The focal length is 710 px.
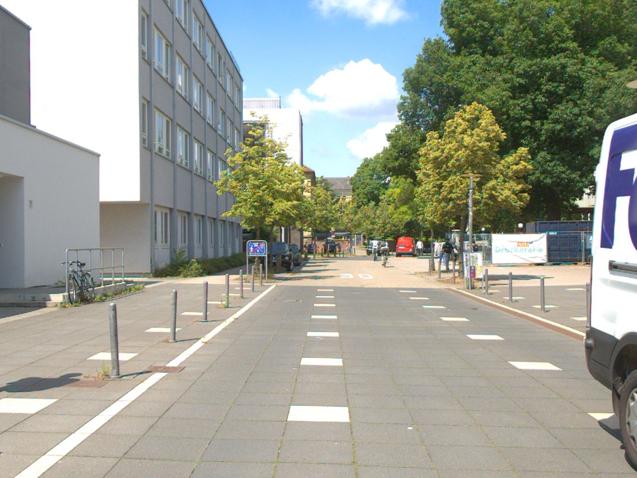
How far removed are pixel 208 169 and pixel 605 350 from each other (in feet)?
140

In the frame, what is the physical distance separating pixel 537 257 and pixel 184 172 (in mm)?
21998

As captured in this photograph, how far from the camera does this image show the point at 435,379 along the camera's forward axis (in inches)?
330

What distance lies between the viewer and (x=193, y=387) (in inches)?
302

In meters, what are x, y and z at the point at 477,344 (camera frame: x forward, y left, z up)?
(11.38, -2.53, -1.61)

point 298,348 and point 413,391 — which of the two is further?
point 298,348

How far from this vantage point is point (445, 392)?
758 cm

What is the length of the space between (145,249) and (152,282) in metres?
3.90

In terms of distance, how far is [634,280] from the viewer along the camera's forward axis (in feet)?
17.0

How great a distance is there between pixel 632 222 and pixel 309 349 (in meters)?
6.18

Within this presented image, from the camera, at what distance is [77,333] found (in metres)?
12.0

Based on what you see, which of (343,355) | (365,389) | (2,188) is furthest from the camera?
(2,188)

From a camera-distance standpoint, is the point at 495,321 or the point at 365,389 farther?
the point at 495,321

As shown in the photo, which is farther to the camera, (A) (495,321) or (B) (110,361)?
(A) (495,321)

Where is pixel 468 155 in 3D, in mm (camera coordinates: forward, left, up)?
(28509, -5977, 3195)

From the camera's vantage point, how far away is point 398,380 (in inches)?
323

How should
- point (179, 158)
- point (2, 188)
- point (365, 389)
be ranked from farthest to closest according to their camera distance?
point (179, 158), point (2, 188), point (365, 389)

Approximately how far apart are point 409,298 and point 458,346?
9848 millimetres

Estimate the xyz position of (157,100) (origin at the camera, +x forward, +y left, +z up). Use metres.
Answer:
(32.42, 7.40, 6.06)

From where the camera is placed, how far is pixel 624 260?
210 inches

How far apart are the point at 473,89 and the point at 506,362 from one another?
39345 mm

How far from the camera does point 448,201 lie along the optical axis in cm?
2971

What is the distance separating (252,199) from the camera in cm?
2865
